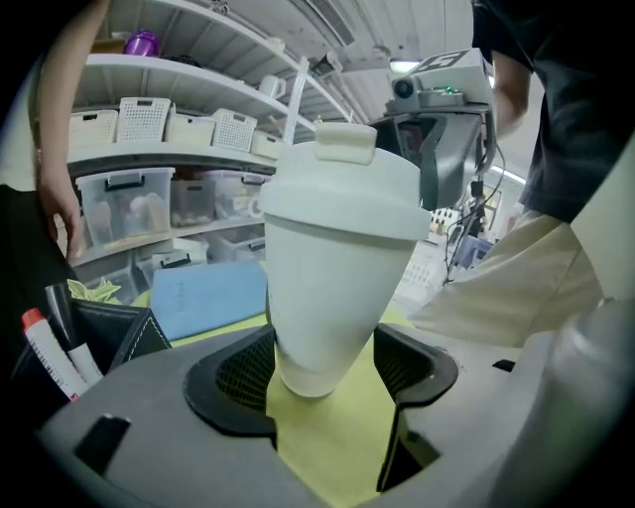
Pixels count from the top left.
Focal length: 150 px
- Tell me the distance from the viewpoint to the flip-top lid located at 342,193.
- ~5cm
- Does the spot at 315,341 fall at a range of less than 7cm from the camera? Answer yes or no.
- no
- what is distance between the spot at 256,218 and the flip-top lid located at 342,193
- ~109cm
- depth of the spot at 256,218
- ~100cm
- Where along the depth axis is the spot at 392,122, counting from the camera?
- ~11cm
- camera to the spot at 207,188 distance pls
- ~64cm
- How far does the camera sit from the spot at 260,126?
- ~116cm
